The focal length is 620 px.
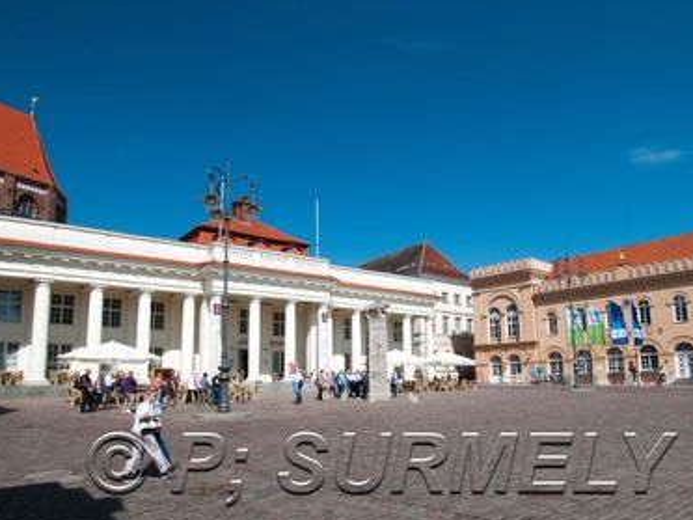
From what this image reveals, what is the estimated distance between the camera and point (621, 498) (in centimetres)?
702

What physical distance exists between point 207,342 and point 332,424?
83.6ft

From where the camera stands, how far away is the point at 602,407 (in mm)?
21773

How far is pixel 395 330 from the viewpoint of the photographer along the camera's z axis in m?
56.6

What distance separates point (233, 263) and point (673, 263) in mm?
33050

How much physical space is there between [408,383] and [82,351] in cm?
1879

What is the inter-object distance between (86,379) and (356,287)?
29426 millimetres

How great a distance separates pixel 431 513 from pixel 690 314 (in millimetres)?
46091

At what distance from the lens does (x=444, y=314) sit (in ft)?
221

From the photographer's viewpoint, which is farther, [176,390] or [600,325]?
[600,325]

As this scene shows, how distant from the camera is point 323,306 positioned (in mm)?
46924

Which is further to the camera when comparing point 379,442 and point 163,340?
point 163,340

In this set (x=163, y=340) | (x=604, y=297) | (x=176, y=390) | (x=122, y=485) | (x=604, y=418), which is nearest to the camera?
(x=122, y=485)

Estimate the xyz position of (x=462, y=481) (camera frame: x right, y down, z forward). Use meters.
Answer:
(1.52, 2.87, 8.06)

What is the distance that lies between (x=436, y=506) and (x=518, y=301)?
5254 cm

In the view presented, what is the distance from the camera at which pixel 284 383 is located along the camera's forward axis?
128 ft

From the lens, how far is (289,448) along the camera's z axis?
11941 millimetres

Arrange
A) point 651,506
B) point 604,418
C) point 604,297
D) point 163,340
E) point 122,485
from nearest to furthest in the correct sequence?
1. point 651,506
2. point 122,485
3. point 604,418
4. point 163,340
5. point 604,297

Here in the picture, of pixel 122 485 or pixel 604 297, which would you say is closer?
pixel 122 485

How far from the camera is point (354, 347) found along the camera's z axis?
170ft

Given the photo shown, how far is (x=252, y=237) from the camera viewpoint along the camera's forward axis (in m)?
49.2

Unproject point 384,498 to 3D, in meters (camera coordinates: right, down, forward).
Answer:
(0.47, 2.83, 7.45)

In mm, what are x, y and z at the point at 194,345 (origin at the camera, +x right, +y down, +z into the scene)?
(-10247, 5821, 43148)
